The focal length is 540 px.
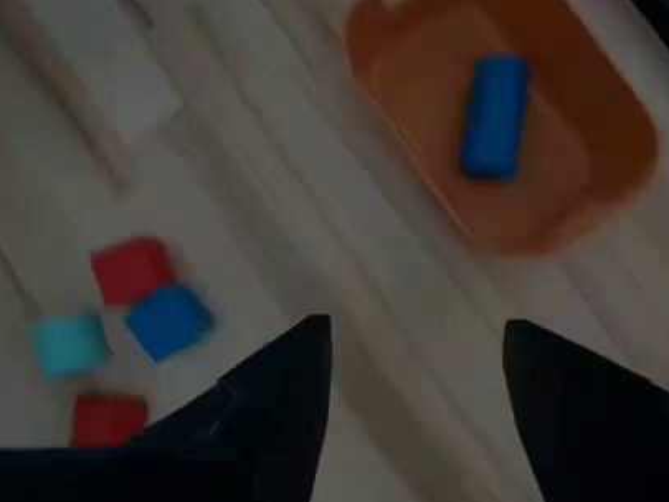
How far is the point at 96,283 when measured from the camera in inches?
12.60

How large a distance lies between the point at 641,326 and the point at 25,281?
355mm

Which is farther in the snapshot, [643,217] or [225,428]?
[643,217]

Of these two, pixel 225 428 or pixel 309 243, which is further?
pixel 309 243

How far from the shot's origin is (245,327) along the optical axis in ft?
1.02

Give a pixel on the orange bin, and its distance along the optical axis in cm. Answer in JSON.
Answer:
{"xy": [600, 154], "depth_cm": 28.3}

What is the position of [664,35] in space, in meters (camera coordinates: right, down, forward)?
(0.195, -0.127, 0.301)

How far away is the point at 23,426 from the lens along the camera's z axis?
0.32m

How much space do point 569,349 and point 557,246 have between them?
17.8 cm

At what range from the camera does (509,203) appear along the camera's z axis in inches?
11.79

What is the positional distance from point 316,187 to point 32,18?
0.20 meters

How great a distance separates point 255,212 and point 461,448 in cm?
17.8

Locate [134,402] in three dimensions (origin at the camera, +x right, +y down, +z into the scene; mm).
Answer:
(-108, 82, 303)

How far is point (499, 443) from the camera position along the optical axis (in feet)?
0.98

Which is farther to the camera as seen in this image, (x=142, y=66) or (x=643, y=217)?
(x=142, y=66)

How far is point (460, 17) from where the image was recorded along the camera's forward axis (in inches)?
12.03

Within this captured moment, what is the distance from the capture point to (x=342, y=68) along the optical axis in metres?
0.32

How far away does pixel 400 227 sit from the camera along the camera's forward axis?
12.18 inches

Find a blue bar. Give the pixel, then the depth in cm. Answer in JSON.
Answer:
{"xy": [494, 114], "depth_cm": 28.1}
